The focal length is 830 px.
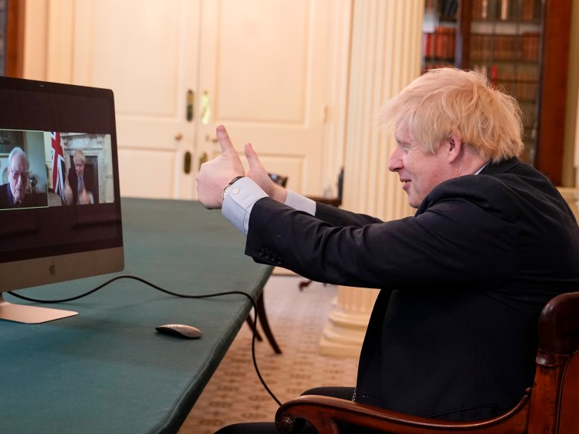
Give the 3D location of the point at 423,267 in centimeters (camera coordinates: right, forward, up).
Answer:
(23, 141, -8)

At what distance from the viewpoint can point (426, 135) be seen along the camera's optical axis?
1.56 meters

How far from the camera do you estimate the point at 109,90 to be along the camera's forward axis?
6.46 feet

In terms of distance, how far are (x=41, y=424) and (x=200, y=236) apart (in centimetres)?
203

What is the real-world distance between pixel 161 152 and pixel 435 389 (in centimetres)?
555

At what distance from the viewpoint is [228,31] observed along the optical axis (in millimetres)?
6604

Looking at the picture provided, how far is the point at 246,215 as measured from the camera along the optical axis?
1577mm

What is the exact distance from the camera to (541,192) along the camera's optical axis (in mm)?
1526

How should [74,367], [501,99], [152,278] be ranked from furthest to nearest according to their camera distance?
[152,278]
[501,99]
[74,367]

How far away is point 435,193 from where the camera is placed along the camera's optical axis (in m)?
1.48

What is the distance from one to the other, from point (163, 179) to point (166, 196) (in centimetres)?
15

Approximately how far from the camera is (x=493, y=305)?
4.72ft

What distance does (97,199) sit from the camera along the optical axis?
1909 millimetres

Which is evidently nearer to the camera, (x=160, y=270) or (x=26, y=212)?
(x=26, y=212)

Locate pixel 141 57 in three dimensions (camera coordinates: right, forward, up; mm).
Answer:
(-1190, 6700, 1280)

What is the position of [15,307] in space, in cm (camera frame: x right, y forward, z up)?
(-58, 176, -19)

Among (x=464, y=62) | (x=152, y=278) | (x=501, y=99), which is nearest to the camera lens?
(x=501, y=99)

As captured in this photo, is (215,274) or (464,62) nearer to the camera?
(215,274)

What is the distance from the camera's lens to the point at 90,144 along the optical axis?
1.90 m

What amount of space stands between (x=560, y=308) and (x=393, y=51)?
10.3ft

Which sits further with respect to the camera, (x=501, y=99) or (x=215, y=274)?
(x=215, y=274)

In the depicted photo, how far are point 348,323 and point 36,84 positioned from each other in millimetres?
2934

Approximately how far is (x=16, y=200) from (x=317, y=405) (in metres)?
0.74
